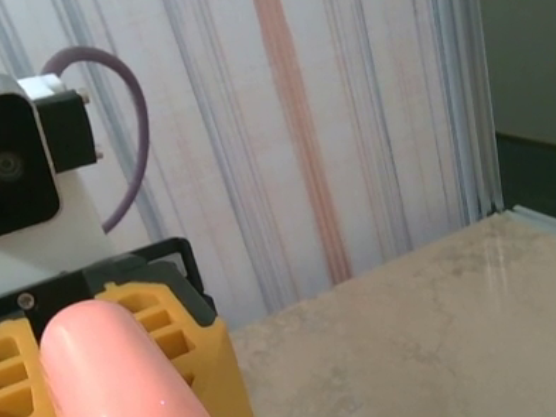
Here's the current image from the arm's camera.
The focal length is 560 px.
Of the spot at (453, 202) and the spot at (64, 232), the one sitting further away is the spot at (453, 202).
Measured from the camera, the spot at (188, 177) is 718 millimetres away.
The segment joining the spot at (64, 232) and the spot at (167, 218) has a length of 548 millimetres.
